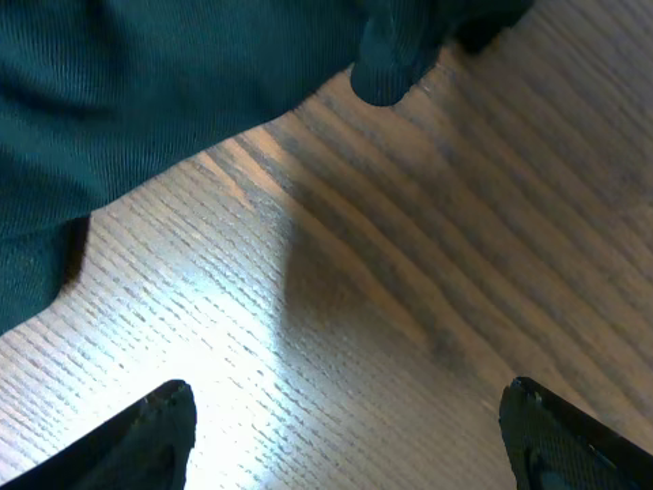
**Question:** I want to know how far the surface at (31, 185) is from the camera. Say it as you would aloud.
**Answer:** Thirteen centimetres.

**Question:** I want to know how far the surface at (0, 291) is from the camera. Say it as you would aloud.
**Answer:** Fourteen centimetres.

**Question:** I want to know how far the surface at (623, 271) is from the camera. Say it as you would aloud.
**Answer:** Fifteen centimetres.

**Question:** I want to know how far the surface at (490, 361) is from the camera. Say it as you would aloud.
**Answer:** Fifteen centimetres.

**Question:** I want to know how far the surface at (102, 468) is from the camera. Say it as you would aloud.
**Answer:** Six centimetres.

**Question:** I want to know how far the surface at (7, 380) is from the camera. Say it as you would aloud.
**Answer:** Fifteen centimetres.

